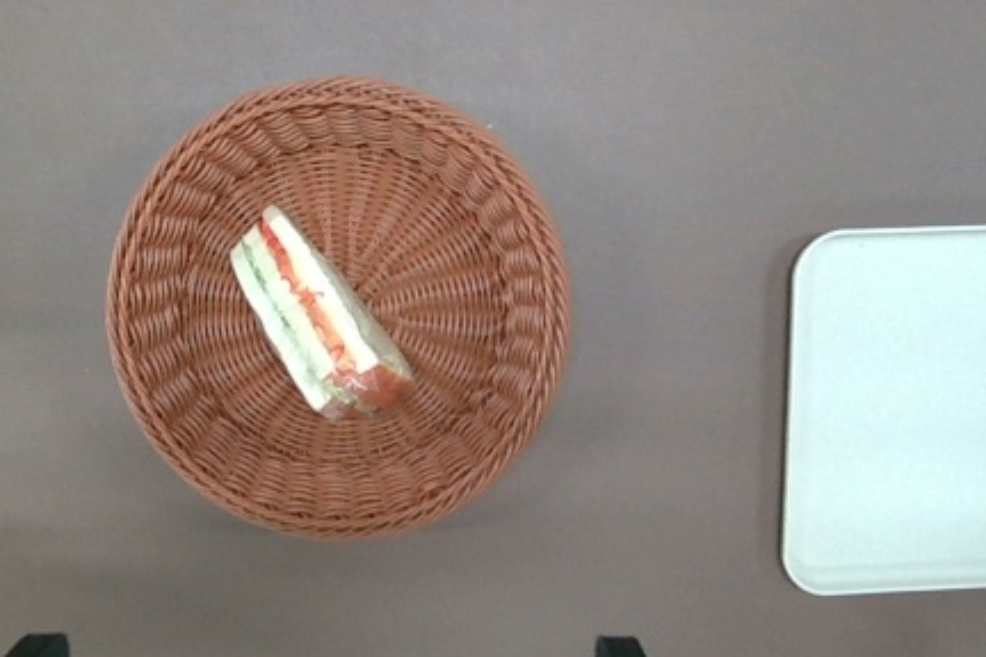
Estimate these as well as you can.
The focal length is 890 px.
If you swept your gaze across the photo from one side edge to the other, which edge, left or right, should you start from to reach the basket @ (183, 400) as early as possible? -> left
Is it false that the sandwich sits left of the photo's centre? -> no
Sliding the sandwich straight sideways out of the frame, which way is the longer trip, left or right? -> right
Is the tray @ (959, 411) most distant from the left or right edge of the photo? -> left
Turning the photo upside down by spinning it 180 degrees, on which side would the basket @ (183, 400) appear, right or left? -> right
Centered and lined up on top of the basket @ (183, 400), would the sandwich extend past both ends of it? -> no
